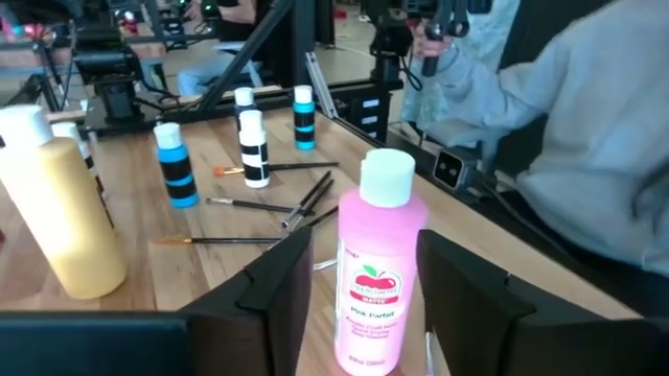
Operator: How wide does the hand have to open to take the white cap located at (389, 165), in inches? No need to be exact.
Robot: ~1in.
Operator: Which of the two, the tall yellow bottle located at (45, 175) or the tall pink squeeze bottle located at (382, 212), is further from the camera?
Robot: The tall yellow bottle.
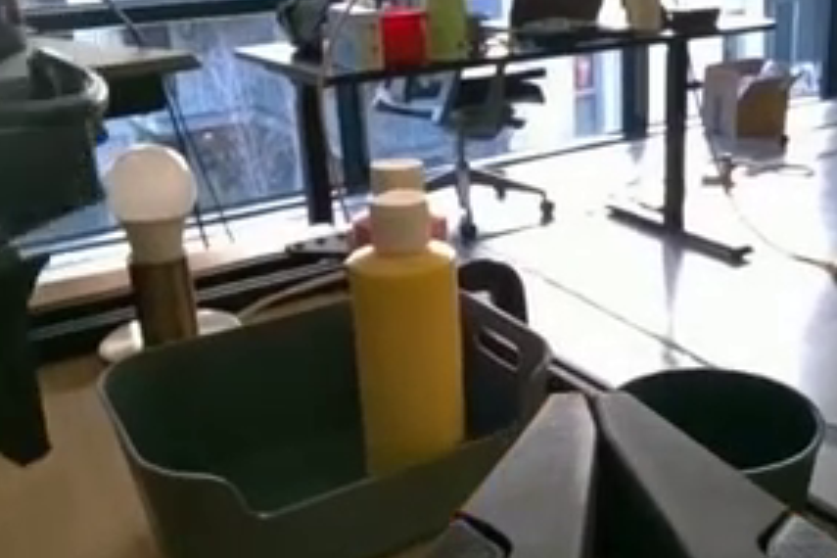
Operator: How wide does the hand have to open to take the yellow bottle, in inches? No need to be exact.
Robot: ~2in.
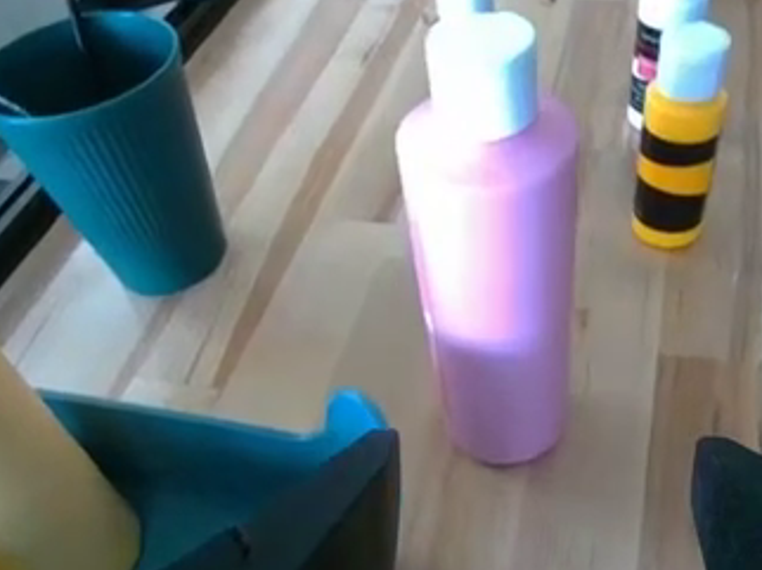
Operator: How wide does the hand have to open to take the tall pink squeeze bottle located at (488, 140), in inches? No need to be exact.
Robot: ~2in.
